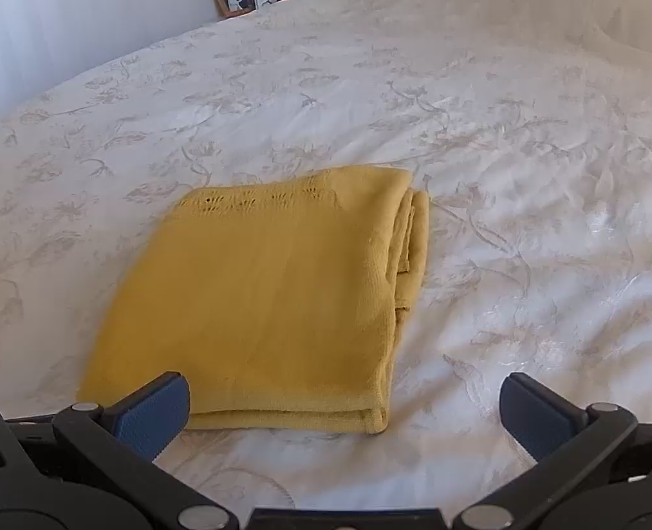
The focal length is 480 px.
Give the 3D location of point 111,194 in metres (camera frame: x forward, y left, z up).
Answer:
(0.484, 0.237, 0.077)

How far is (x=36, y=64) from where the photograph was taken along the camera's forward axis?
1282mm

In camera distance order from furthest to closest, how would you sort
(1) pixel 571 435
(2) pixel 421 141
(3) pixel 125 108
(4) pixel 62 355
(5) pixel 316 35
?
(5) pixel 316 35 > (3) pixel 125 108 > (2) pixel 421 141 > (4) pixel 62 355 > (1) pixel 571 435

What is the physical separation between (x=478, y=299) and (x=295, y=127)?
344 millimetres

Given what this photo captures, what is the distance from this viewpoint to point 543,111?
531 mm

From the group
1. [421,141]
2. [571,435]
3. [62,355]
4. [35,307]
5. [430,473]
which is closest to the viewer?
[571,435]

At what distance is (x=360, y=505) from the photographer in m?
0.203

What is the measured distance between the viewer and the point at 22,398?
275 millimetres

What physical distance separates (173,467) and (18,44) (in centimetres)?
158.2

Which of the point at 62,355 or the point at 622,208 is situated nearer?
the point at 62,355

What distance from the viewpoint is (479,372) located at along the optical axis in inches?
9.98

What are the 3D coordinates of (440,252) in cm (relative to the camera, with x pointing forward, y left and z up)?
(33.9, -8.3, 0.9)

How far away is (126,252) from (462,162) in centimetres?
32.2

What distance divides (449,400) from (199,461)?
0.456ft

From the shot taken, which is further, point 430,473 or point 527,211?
point 527,211

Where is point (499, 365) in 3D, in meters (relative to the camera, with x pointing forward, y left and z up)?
(0.257, -0.099, -0.058)

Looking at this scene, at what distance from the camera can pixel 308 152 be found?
0.503 m

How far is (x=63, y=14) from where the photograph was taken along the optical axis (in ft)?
4.198

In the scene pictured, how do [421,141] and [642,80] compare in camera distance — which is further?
[642,80]

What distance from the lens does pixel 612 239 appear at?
0.326m

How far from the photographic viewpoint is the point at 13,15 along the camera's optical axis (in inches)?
45.13

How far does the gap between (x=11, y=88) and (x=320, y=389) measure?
1.583 metres

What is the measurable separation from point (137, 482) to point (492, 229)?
33.5cm
